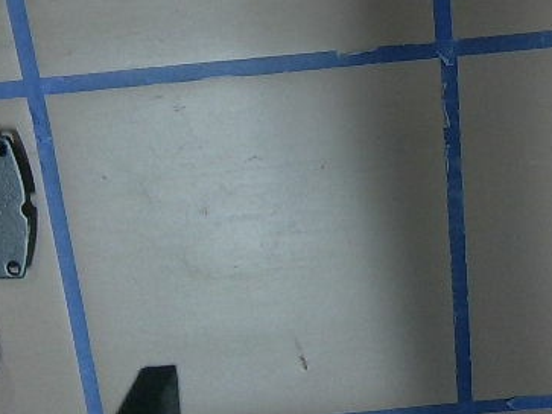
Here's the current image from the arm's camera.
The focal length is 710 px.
**Question:** How far in front of the end effector tip, along its axis, is the blue tape @ (73,308)? A rough figure will do.
**Answer:** 27 cm

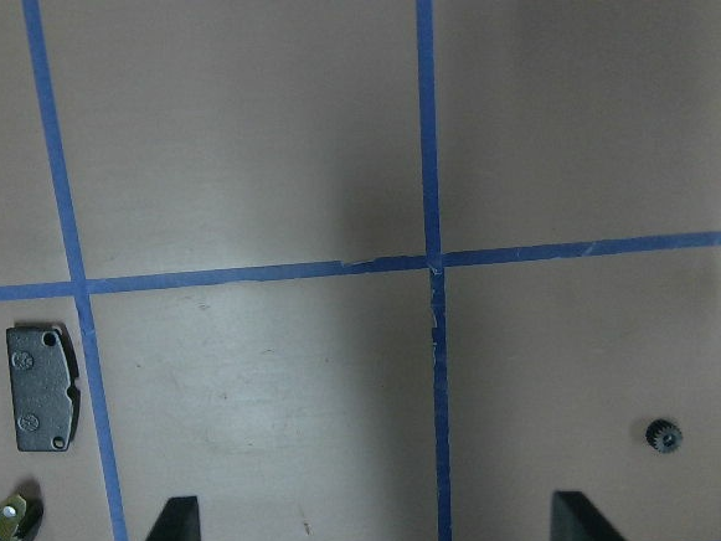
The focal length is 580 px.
**Question:** How far in front of the end effector tip, along its axis, is the blue tape @ (118,532)? A rough figure will do.
**Answer:** 25 cm

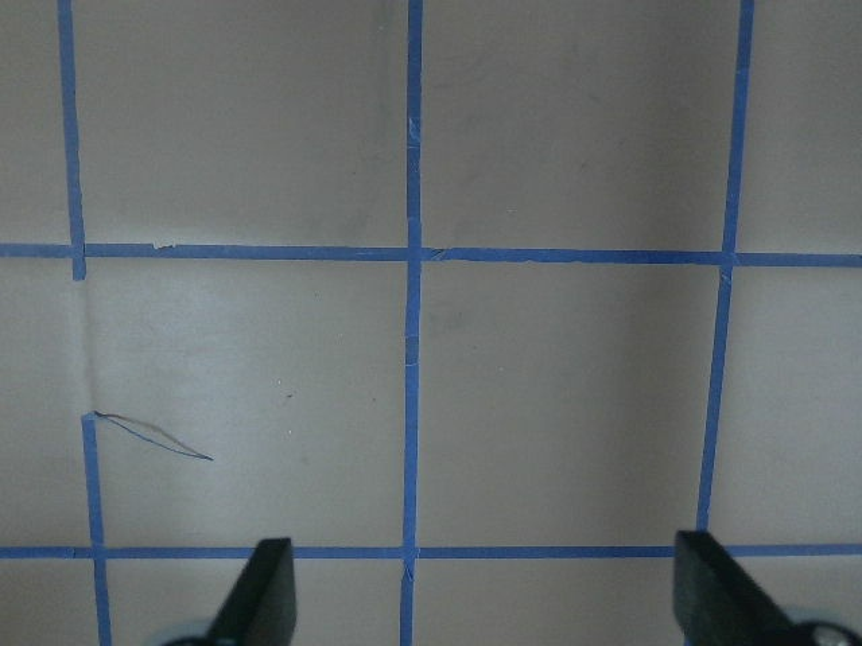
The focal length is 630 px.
**Question:** How far in front of the end effector tip, along its axis, is the blue tape @ (76,207)? A rough figure will do.
**Answer:** 30 cm

